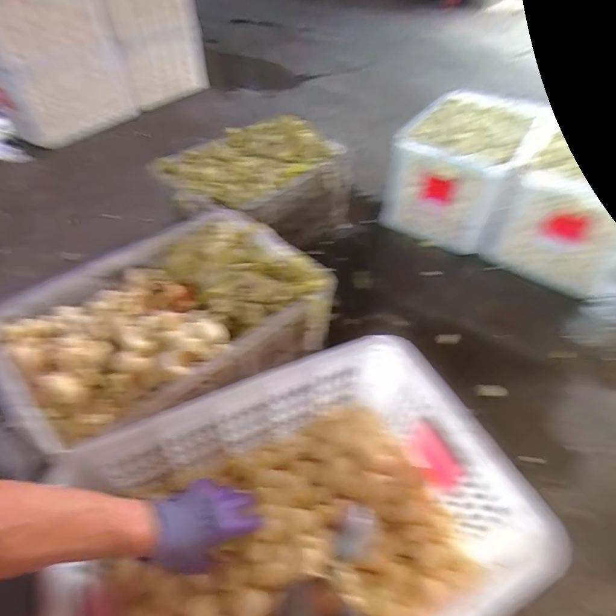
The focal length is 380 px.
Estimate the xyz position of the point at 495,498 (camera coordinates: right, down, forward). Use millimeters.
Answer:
(243, 247, 490)

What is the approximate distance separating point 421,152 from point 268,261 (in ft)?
2.050

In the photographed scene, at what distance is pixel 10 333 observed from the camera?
64.5 centimetres

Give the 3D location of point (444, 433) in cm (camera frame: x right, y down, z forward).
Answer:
(19.7, 18.0, 54.5)

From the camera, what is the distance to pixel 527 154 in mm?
1081

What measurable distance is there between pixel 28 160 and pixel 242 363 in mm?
1672

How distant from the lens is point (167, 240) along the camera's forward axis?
0.806 meters

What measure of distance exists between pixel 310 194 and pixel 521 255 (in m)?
0.675

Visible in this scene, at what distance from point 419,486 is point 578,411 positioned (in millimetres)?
566

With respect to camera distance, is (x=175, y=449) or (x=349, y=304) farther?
(x=349, y=304)

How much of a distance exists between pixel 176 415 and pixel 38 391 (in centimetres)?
23.5

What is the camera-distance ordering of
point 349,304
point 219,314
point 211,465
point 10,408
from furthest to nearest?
point 349,304 → point 219,314 → point 211,465 → point 10,408

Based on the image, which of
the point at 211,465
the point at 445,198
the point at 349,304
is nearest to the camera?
the point at 211,465

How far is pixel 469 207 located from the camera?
1.158 meters

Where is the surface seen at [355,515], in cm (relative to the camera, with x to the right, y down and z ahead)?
(7.3, 31.9, 58.3)

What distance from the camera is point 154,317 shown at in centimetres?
66.3

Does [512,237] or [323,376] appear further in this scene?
[512,237]

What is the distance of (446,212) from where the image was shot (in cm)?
120.4

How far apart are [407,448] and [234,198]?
0.715 metres

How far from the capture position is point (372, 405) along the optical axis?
70.1cm

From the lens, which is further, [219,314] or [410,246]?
[410,246]

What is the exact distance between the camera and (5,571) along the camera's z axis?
0.297 m

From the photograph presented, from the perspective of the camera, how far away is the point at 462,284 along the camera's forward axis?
3.798 ft
